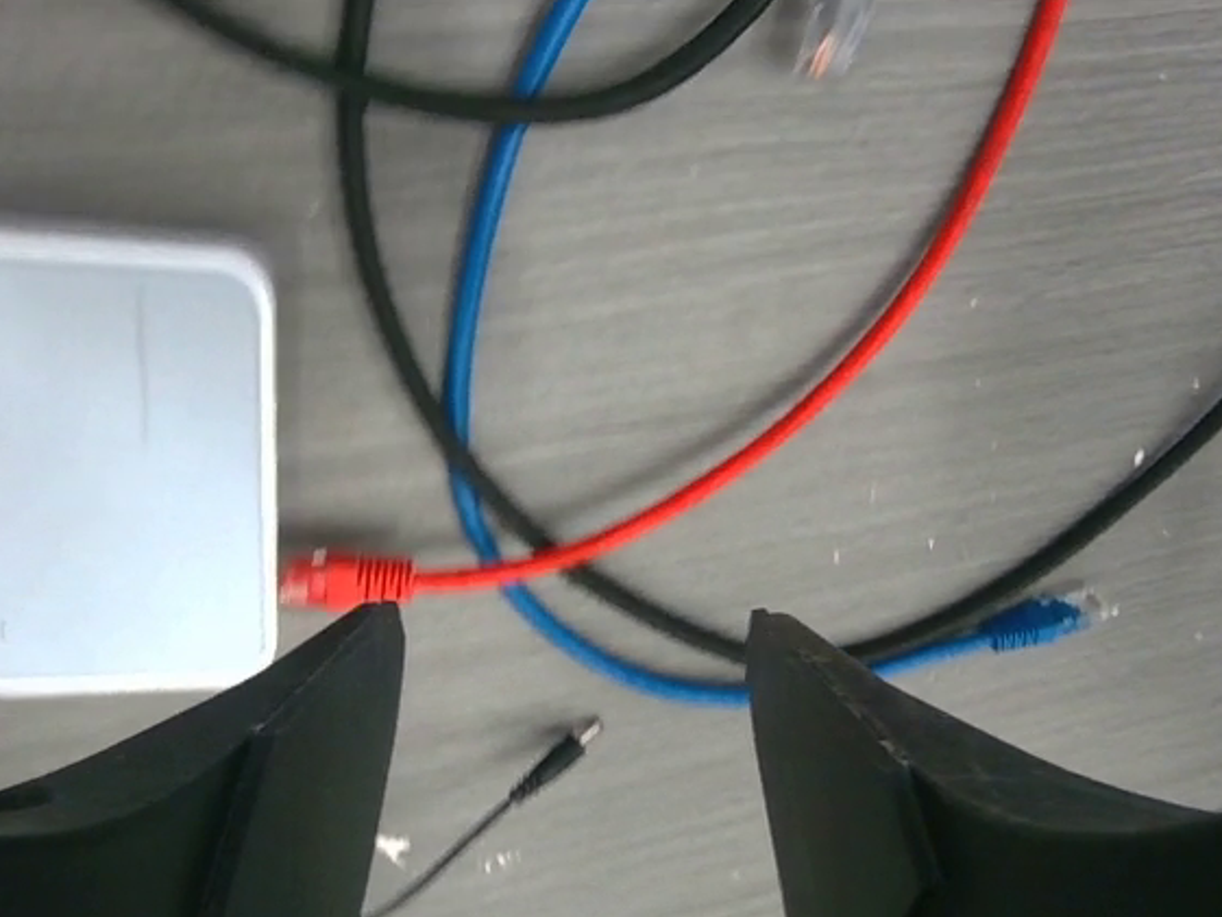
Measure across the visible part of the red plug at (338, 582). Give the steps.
True size ≈ 3.2 cm
Edge pixels: (283, 577), (415, 589)
Size in the image = √((415 − 283)² + (589 − 577)²) = 133 px
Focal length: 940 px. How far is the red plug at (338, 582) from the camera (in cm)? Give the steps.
Distance from the camera = focal length × true size ÷ size in the image = 940 × 3.2 ÷ 133 = 22.6 cm
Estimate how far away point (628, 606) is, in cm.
27.5
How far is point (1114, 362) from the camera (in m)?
0.297
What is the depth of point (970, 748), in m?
0.088
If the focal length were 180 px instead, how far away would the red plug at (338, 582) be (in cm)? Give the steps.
Distance from the camera = focal length × true size ÷ size in the image = 180 × 3.2 ÷ 133 = 4.3 cm
